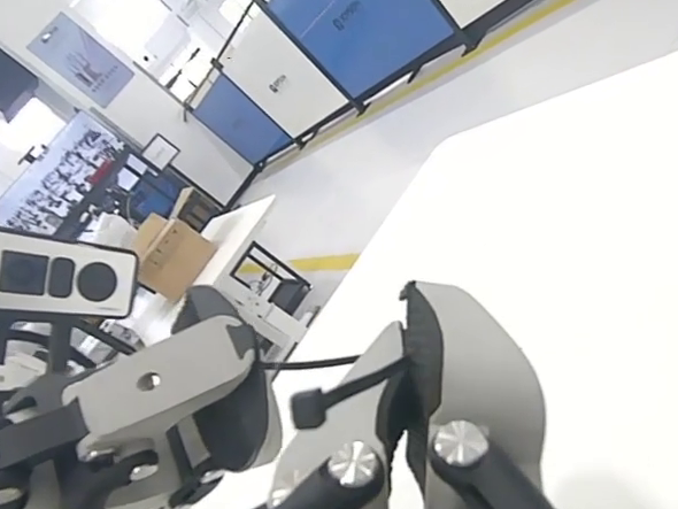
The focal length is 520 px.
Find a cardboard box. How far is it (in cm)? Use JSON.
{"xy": [171, 253], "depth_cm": 160.9}
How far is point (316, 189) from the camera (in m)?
3.493
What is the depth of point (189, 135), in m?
4.960
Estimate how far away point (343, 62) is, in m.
3.491
